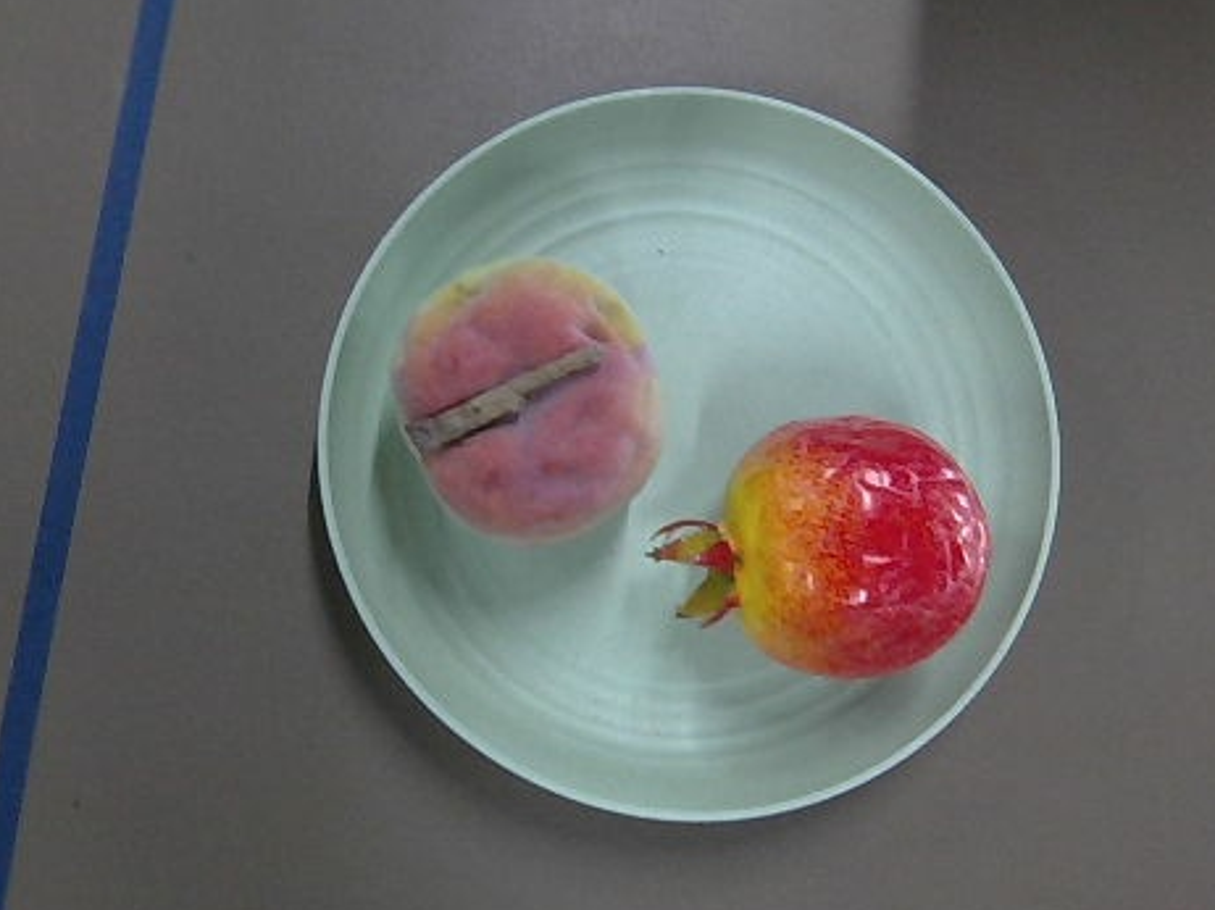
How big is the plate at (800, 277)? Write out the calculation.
Physical size ~ 22.8 cm
Edge pixels: (319, 453), (1058, 453)
Size in the image = 1058 - 319 = 739 px
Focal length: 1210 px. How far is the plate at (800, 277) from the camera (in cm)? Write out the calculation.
Depth = focal length * physical size / size in the image = 1210 * 22.8 / 739 = 37.3 cm
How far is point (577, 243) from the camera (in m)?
0.394
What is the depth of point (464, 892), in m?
0.375
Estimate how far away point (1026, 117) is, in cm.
42.1
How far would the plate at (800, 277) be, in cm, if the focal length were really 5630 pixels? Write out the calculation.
Depth = focal length * physical size / size in the image = 5630 * 22.8 / 739 = 173.7 cm
